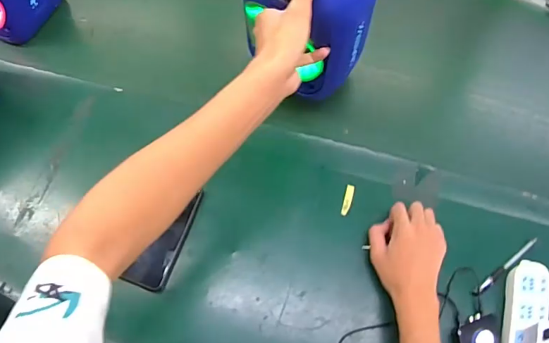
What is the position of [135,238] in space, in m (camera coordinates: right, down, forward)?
(-0.122, 0.061, 0.370)

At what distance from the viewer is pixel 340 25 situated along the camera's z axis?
0.52 m

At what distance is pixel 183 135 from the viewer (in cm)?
40.1

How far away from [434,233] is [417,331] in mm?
136

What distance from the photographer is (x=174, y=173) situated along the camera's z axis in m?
0.40

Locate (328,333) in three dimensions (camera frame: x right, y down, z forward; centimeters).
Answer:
(8.1, 21.3, 54.6)

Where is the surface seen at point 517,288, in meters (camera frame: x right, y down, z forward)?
(0.369, 0.177, 0.550)

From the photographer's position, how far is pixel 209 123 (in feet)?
1.35

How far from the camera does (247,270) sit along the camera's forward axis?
0.59m

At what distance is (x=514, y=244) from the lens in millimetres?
627

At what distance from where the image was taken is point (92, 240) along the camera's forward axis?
0.34m

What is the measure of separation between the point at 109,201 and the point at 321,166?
0.36m

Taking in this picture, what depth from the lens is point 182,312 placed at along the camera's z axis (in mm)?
552

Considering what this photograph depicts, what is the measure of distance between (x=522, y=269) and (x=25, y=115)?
0.87 metres

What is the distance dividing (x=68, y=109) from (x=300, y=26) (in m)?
0.46

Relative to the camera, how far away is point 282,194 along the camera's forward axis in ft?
2.07

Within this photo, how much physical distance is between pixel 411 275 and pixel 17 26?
2.695ft
